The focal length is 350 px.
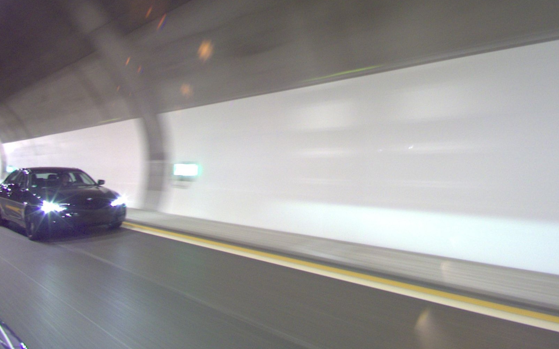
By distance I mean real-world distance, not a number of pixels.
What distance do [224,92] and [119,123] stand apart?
5886 mm

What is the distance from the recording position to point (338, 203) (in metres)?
6.83

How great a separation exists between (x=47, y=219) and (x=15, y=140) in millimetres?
17010

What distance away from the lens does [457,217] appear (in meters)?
5.41

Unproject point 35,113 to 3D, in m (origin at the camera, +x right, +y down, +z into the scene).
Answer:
(-12.12, -2.97, 17.17)

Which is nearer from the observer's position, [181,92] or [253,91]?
[253,91]

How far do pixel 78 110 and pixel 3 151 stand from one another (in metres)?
14.8

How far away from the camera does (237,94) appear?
8327 mm

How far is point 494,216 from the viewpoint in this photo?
16.8ft

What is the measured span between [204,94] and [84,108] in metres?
7.46

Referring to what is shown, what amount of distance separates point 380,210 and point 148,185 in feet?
26.6

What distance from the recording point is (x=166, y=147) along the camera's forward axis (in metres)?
11.0

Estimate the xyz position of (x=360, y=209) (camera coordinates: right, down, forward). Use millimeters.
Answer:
(1500, 624, 6499)

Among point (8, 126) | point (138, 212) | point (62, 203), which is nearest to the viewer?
point (62, 203)

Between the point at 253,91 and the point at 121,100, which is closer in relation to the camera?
the point at 253,91

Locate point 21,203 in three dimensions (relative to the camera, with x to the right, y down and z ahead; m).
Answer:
(-6.04, 0.65, 8.18)

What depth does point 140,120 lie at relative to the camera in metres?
11.5

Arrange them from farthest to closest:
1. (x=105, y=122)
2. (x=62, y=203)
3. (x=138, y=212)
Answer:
1. (x=105, y=122)
2. (x=138, y=212)
3. (x=62, y=203)

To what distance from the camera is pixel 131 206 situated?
1202cm

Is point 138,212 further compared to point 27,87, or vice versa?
point 27,87

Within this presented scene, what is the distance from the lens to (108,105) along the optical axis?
1242 centimetres

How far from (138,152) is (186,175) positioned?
120 inches

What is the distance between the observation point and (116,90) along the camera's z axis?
1157 centimetres
